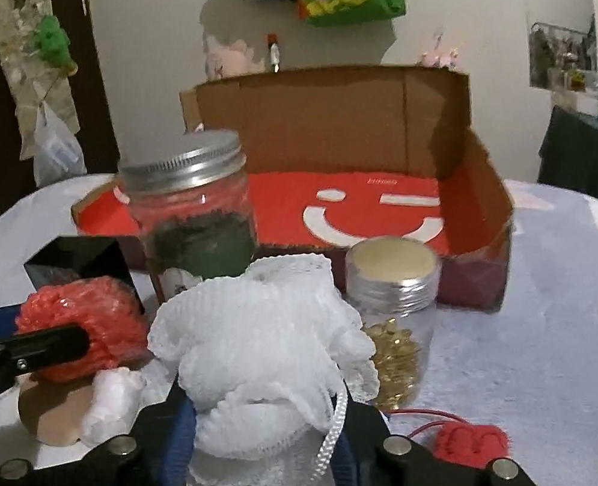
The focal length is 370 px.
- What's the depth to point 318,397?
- 3.2 inches
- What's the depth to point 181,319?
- 4.1 inches
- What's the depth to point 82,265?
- 7.6 inches
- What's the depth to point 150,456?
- 2.5 inches
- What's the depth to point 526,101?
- 41.5 inches
